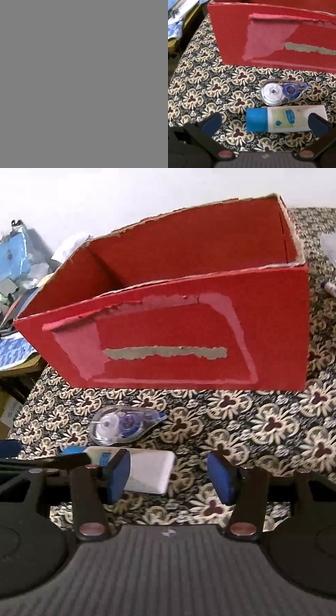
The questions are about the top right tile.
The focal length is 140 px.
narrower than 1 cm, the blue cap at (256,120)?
no
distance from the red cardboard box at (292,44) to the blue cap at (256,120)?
About 12.1 cm, straight-line.
